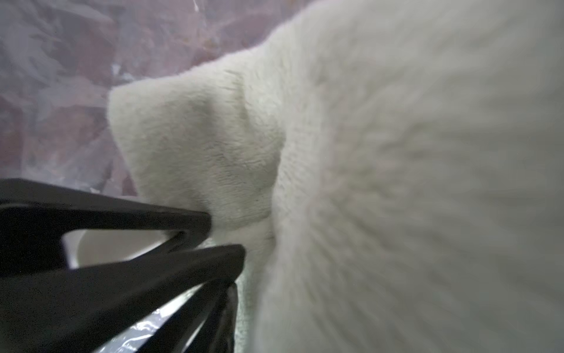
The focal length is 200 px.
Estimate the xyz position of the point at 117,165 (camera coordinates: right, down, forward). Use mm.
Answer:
(-104, -7, 129)

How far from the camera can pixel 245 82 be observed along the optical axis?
0.10m

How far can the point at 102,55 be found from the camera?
0.392 ft

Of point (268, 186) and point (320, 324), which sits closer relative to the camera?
point (320, 324)

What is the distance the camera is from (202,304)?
7.2 cm

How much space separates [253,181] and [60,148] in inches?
5.02

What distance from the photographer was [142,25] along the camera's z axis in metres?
0.12

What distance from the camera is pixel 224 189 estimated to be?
0.371ft

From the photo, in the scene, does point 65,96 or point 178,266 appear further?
point 65,96

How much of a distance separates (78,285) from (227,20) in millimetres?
136

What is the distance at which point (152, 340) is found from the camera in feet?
0.20

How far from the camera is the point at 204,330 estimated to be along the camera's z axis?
6.6 centimetres

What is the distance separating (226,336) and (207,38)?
14.3cm

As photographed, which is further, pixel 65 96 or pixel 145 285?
pixel 65 96

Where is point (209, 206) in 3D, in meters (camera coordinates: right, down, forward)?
(-0.039, 0.016, 0.115)

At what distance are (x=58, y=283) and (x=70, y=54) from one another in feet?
0.46

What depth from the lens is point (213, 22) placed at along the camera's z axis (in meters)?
0.12
